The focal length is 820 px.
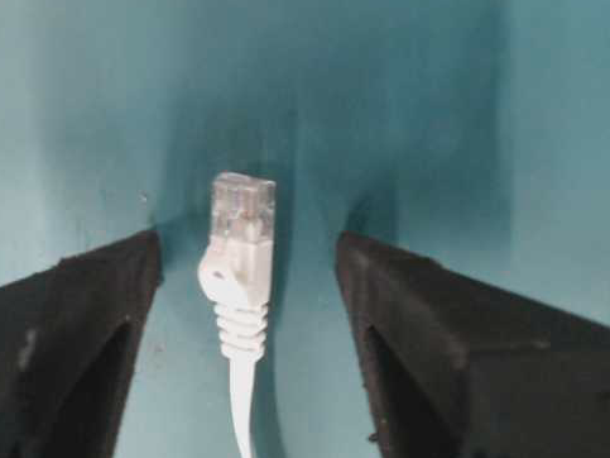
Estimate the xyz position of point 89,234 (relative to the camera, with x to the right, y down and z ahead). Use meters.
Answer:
(-0.046, 0.001, 0.172)

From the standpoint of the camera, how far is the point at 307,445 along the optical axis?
181 mm

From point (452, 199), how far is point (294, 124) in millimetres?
35

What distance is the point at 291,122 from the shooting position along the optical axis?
0.165 metres

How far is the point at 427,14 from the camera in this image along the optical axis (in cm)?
15.9

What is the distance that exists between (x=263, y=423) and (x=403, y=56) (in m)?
0.083

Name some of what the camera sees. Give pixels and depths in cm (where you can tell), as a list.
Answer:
- cable (240, 325)
- teal table (15, 58): 16.5 cm

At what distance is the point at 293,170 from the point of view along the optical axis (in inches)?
6.57

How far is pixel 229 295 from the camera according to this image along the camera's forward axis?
0.165m

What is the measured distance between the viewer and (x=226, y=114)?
0.165 m

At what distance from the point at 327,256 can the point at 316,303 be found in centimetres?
1.0

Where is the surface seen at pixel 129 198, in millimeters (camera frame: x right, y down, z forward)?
(-37, -6, 170)

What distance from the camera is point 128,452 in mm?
182

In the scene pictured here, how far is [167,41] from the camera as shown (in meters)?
0.163

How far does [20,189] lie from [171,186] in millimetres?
32
